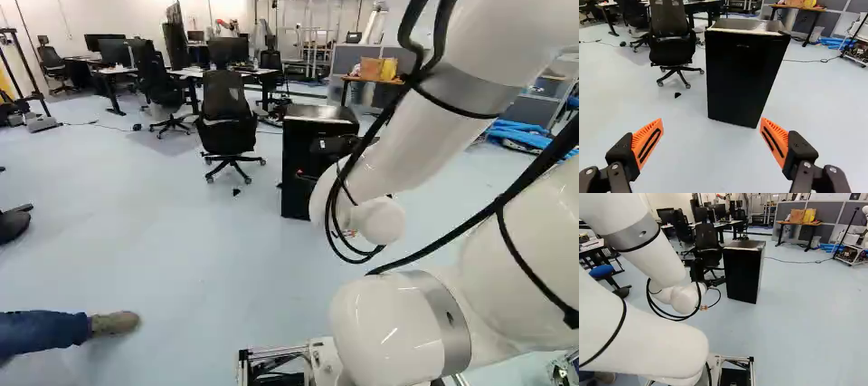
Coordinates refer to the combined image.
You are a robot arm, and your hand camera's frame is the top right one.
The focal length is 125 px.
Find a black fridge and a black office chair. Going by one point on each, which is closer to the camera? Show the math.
Black fridge: at (740, 80), depth ~ 84.6 cm
Black office chair: at (668, 37), depth ~ 144.7 cm
Depths: 84.6 < 144.7
Answer: black fridge
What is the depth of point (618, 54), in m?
2.45
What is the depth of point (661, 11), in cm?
124.2
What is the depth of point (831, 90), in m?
1.51
